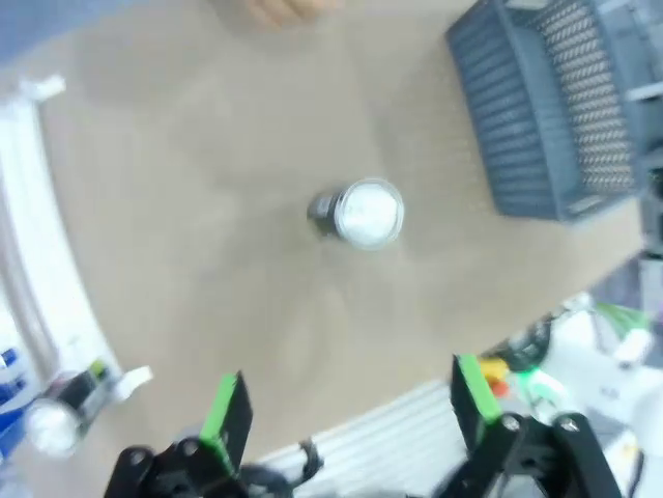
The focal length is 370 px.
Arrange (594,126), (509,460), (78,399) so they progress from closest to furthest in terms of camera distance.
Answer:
(509,460) < (78,399) < (594,126)

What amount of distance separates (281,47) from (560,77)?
448mm

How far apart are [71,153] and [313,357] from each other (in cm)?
37.4

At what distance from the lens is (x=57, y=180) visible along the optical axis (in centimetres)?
33.1

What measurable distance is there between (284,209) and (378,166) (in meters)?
0.123

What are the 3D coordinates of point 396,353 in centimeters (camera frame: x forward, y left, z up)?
(47.0, -7.3, -10.9)

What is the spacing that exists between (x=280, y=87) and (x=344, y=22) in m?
0.124

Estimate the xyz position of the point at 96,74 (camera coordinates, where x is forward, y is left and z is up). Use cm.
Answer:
(32.6, 27.9, 22.4)

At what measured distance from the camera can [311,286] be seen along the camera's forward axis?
428mm

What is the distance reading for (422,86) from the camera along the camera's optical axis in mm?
433

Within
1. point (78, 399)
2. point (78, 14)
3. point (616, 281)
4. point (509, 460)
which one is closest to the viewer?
point (509, 460)

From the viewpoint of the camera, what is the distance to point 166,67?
0.349 meters

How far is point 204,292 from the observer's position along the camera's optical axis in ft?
1.296

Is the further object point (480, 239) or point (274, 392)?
point (480, 239)

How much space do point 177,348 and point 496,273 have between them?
42.9 centimetres

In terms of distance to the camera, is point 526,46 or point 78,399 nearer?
point 78,399

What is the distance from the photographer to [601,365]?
572 millimetres

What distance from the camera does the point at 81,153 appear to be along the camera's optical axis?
13.22 inches

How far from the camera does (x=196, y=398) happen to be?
40.5cm

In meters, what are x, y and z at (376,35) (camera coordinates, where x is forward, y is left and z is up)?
(0.409, -0.047, 0.293)

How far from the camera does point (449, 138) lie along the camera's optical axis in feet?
1.484

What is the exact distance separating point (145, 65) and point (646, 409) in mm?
860
